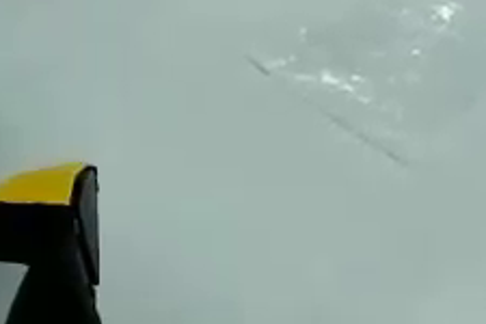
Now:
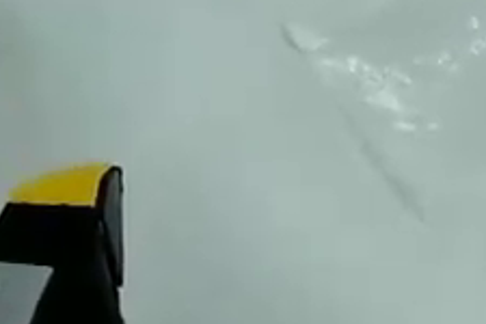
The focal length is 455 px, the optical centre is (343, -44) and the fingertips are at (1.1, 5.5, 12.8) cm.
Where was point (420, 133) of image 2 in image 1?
[392, 116]
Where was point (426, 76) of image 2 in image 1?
[379, 74]
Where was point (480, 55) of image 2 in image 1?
[419, 50]
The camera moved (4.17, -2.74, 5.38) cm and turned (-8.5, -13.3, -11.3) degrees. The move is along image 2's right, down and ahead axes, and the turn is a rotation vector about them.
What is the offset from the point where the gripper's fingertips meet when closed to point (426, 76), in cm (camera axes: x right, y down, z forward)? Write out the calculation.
In image 1: (379, 74)
Lens distortion: small
Corrected for the turn = (379, 74) rotated by (8.5, 13.3, 11.3) degrees = (468, 23)
Shift in y = 23 − 76 = -53 px
Pixels from centre = 23 − (-44) = 67 px
Depth = (focal length × move down − pixels from centre × move ahead) / shift = (455 × (-2.74) − 67 × 5.38) / (-53) = (-1246.7 − 360.46) / (-53) = -1607.16 / (-53) = 30.3 cm
Right of the camera ≈ 5.7 cm
Down from the camera ≈ 8.3 cm
Offset = (right, down, depth) − fingertips = (5.7, 8.3, 30.3) − (1.1, 5.5, 12.8) = (4.6, 2.8, 17.5) cm
Would closing now pinch that exact spot? no
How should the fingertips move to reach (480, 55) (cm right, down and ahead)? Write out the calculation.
In image 1: (419, 50)
Lens distortion: small
Corrected for the turn = (419, 50) rotated by (8.5, 13.3, 11.3) degrees = (516, 9)
Shift in y = 9 − 55 = -46 px
Pixels from centre = 9 − (-44) = 53 px
Depth = (focal length × move down − pixels from centre × move ahead) / shift = (455 × (-2.74) − 53 × 5.38) / (-46) = (-1246.7 − 285.14) / (-46) = -1531.84 / (-46) = 33.3 cm
Right of the camera ≈ 10.5 cm
Down from the camera ≈ 7.6 cm
Offset = (right, down, depth) − fingertips = (10.5, 7.6, 33.3) − (1.1, 5.5, 12.8) = (9.4, 2.1, 20.5) cm
Would closing now pinch that exact spot? no
